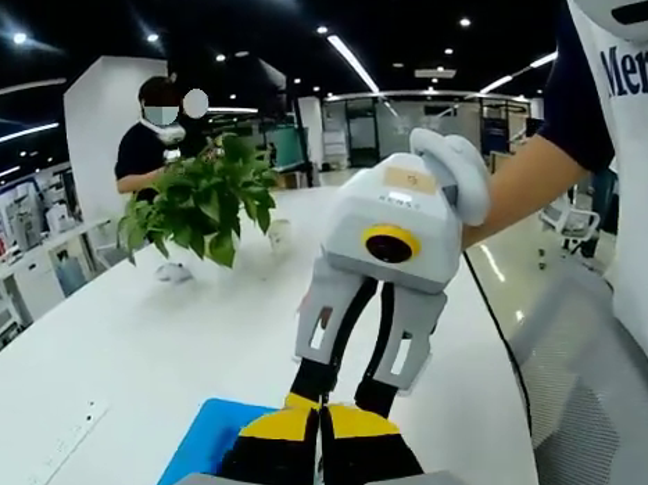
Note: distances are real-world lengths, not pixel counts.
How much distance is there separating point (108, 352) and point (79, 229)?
255.7 centimetres

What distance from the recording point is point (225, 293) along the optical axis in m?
0.628

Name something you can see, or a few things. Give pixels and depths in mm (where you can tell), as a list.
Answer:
- potted plant (200, 204): 526 mm
- person (161, 135)

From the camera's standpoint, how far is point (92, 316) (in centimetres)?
56.9

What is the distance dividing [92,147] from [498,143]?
688.4 cm

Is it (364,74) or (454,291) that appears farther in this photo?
(364,74)

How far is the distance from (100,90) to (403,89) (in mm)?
5441

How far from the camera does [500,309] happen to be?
1.635 metres

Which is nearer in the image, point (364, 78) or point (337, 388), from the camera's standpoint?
point (337, 388)

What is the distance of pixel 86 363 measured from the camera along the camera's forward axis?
0.396m

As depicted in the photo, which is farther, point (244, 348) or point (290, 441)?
point (244, 348)

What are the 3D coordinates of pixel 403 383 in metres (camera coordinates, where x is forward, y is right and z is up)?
(0.143, 0.044, -0.076)

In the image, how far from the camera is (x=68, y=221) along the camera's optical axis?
2264 millimetres

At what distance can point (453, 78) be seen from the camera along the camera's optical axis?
16.152 feet

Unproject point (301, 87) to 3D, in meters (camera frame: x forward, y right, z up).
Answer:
(5.469, -0.433, 3.225)

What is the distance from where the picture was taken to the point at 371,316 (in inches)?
19.37

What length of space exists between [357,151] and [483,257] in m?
4.103

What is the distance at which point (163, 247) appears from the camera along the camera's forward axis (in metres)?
0.611
